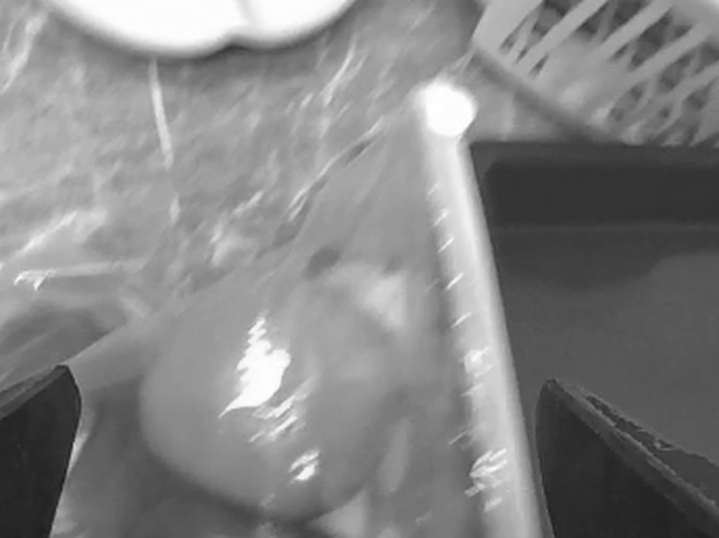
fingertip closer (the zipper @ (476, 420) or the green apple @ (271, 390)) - The green apple.
